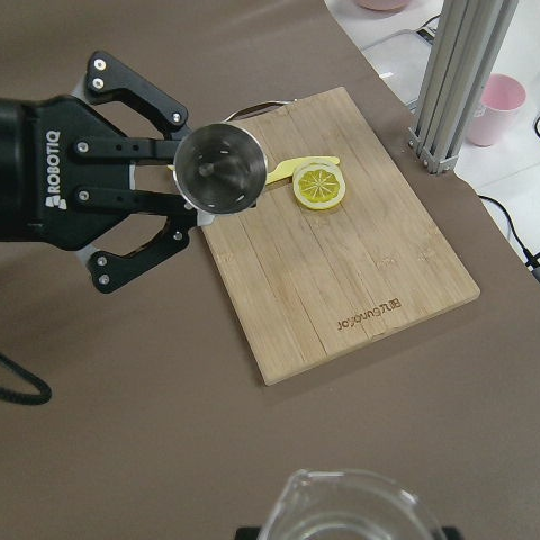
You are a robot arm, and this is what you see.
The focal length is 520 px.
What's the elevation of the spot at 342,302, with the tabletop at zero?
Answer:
It's 1.6 cm up.
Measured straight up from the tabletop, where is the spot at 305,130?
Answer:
Its height is 1.6 cm.
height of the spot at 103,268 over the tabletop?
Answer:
Its height is 24.5 cm.
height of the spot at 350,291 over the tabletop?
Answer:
Its height is 1.6 cm.
